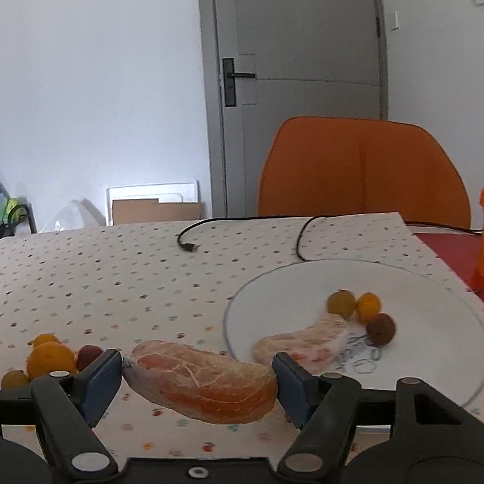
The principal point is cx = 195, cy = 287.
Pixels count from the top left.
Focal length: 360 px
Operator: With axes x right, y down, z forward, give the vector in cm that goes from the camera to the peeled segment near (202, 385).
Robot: [0.1, 3.8, 11.8]
